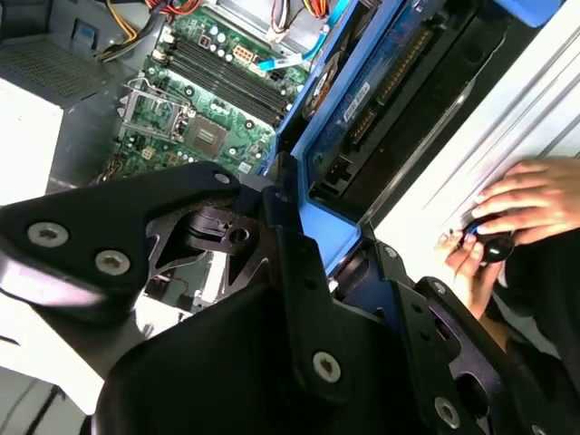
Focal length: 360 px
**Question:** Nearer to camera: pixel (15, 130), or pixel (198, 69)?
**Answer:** pixel (15, 130)

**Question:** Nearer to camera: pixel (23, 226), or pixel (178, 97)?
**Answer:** pixel (23, 226)

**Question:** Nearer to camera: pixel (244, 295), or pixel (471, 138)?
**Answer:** pixel (244, 295)

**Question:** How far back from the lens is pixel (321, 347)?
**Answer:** 69 mm

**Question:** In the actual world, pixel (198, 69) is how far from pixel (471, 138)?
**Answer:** 331 mm

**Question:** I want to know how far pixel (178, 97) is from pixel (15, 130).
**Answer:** 165 mm

